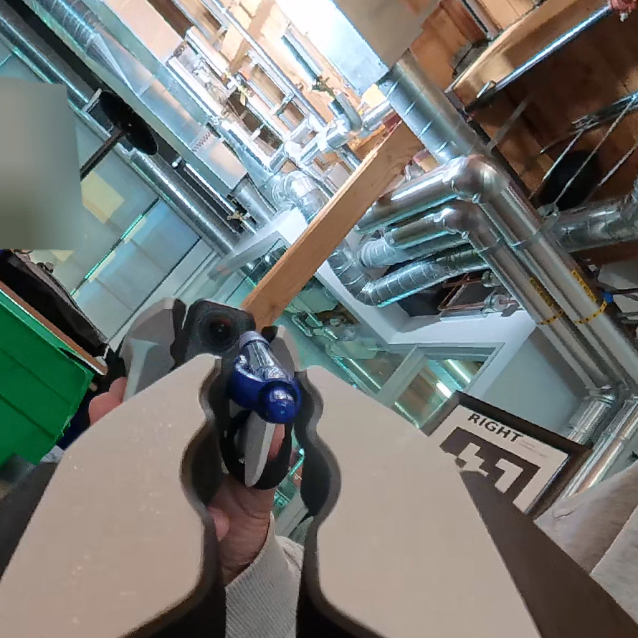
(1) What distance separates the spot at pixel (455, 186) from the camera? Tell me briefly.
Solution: The depth is 2.8 m.
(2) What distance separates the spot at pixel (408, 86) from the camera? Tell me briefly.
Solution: The depth is 2.9 m.
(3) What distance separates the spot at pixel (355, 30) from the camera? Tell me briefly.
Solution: The depth is 2.8 m.
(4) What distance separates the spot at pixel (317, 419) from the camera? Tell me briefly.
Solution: The depth is 0.1 m.
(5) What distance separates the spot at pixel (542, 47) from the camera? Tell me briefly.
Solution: The depth is 2.8 m.
